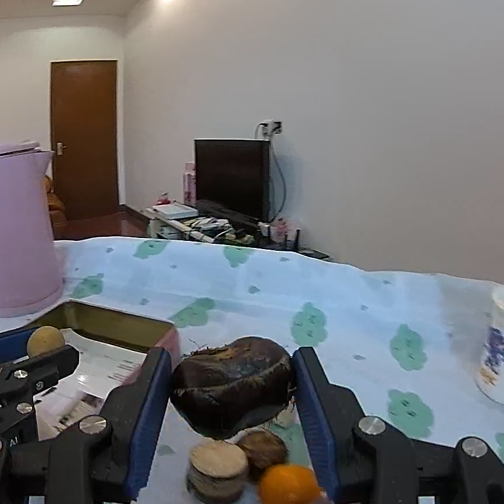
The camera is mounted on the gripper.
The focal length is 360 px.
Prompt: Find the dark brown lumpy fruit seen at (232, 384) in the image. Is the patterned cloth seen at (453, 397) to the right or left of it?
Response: Right

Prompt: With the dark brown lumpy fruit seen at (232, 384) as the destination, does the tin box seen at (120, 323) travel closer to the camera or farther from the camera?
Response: Closer

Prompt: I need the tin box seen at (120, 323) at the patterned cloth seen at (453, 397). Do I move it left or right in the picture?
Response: Right

